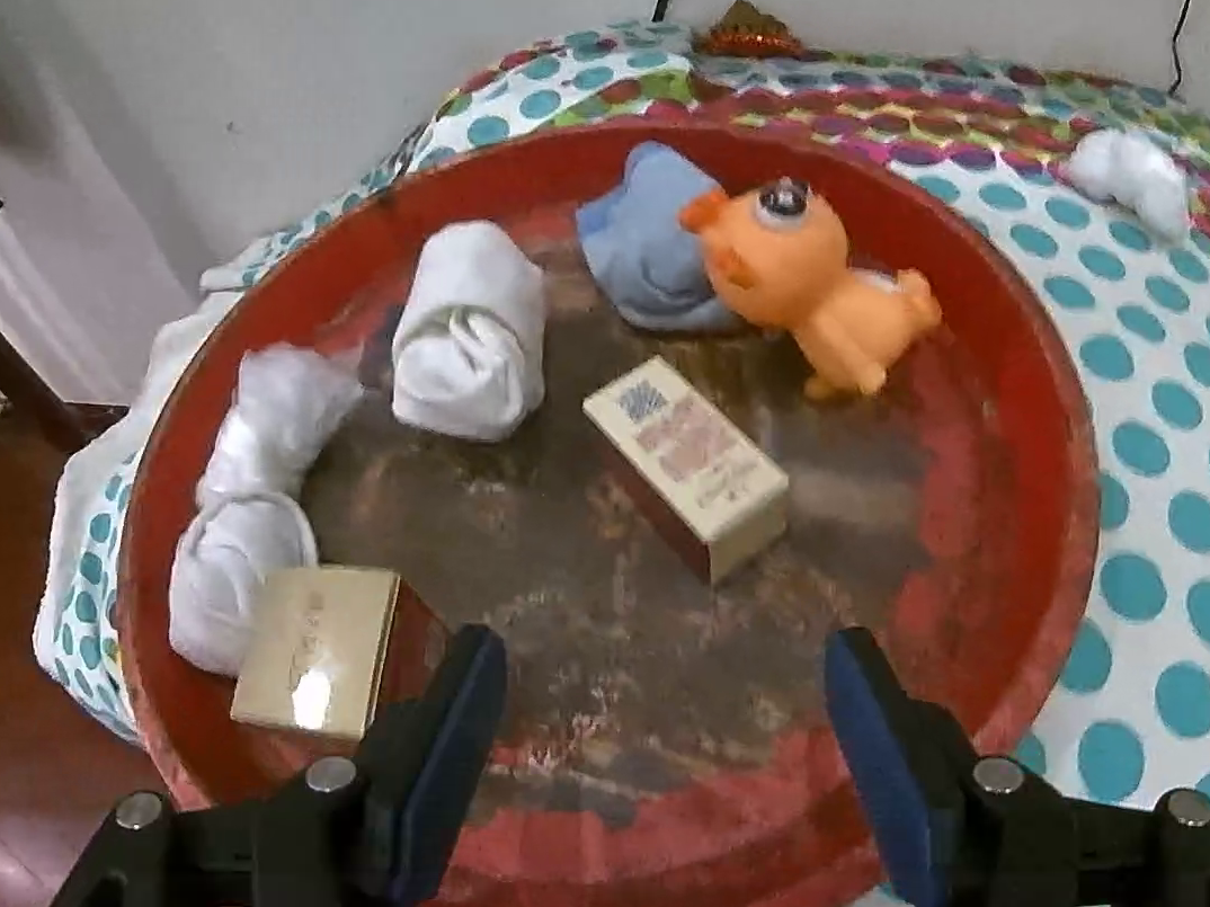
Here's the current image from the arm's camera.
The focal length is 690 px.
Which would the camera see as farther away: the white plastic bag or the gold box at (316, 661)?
white plastic bag
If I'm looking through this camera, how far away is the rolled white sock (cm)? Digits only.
20.9
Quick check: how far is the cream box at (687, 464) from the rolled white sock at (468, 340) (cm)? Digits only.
8.1
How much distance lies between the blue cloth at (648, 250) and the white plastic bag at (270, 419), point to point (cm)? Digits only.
14.6
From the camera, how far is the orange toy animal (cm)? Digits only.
19.5
